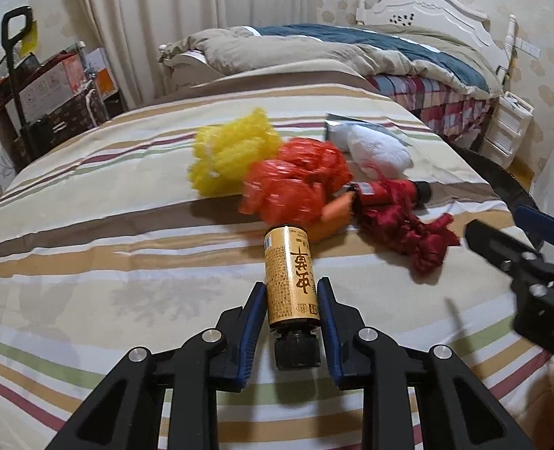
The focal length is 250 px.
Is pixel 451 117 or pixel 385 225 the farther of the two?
pixel 451 117

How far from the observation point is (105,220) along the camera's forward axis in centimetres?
18.5

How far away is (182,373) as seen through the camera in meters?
0.06

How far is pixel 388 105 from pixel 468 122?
3.915 ft

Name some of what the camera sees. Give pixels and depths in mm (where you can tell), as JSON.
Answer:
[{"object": "striped bed", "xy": [104, 262], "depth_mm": 156}, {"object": "orange mesh bag", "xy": [291, 185]}, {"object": "white plastic bag", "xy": [377, 148], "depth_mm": 185}, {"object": "gold bottle", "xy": [291, 278], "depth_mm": 107}, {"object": "dark red cloth", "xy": [414, 234], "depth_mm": 140}, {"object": "yellow mesh bag", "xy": [230, 153]}]

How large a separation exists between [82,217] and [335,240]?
0.23 meters

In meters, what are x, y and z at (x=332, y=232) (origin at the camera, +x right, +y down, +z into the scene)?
(0.036, 0.005, 0.158)

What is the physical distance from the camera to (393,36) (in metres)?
1.30

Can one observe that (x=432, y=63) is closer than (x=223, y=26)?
Yes

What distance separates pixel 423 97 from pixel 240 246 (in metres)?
0.80

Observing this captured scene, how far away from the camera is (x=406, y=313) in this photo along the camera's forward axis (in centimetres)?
12.4

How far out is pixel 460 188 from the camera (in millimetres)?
189

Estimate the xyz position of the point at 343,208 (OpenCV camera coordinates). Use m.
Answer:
(0.042, -0.011, 0.153)

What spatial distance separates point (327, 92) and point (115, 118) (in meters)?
0.36

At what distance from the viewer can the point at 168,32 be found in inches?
50.25

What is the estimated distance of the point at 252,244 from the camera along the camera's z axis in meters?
0.16

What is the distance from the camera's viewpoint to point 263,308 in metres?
0.10
